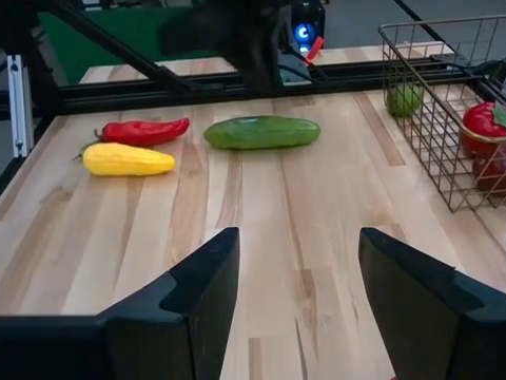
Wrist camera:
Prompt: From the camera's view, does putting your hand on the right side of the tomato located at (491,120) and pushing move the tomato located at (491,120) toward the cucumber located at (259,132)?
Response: yes

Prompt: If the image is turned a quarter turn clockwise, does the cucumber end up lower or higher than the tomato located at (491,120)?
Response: higher

